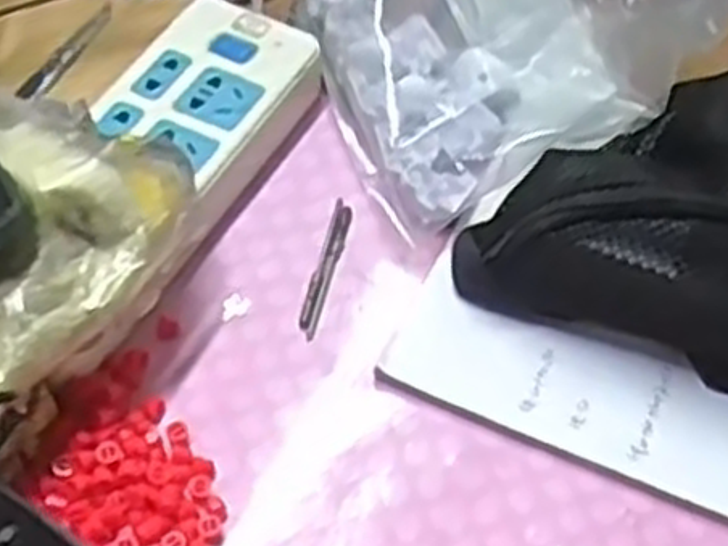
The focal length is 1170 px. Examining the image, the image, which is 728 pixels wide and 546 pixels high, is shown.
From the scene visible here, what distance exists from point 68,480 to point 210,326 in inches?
4.08

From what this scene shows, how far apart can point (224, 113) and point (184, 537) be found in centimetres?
22.5

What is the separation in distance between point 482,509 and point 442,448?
0.035m

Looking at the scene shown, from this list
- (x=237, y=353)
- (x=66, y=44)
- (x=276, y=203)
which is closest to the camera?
(x=237, y=353)

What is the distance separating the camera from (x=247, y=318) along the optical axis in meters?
0.570

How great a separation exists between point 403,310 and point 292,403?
71 mm

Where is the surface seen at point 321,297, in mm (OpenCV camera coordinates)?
(-20, 12, 575)

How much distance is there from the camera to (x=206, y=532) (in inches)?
19.37

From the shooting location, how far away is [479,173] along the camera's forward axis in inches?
24.12

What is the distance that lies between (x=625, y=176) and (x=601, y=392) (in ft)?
0.333

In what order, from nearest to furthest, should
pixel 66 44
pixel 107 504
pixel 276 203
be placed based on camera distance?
1. pixel 107 504
2. pixel 276 203
3. pixel 66 44

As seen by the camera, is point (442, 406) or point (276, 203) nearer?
point (442, 406)

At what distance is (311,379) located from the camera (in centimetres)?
54.4

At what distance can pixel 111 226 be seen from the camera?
511 millimetres

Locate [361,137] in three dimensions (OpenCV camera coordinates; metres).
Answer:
(-0.001, -0.072, 0.631)

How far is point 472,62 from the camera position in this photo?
2.166 ft

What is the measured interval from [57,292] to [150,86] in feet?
0.553

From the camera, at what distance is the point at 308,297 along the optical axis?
1.885 ft

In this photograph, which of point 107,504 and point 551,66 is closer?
point 107,504

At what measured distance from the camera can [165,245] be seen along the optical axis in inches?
20.42

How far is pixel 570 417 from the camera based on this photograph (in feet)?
1.736

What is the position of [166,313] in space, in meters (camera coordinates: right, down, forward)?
(-0.093, 0.019, 0.569)
